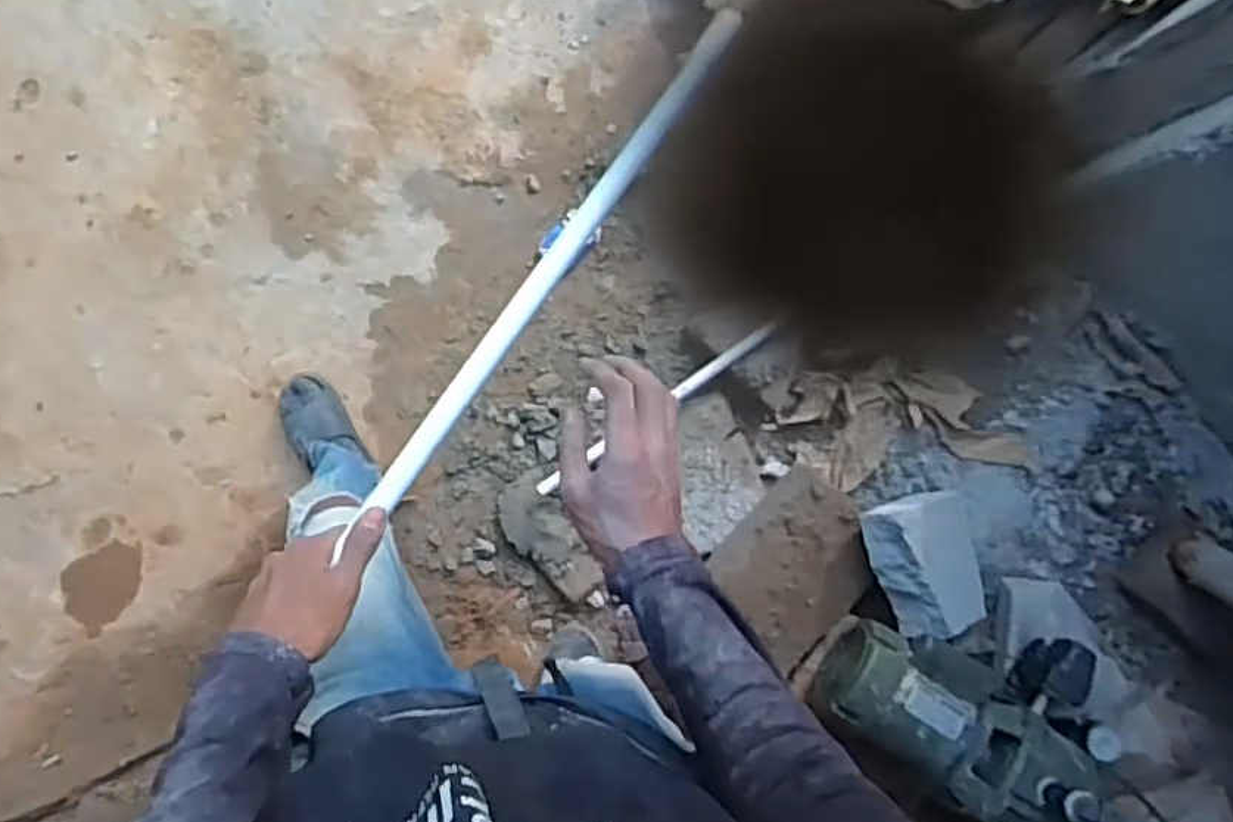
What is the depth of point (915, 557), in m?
1.306
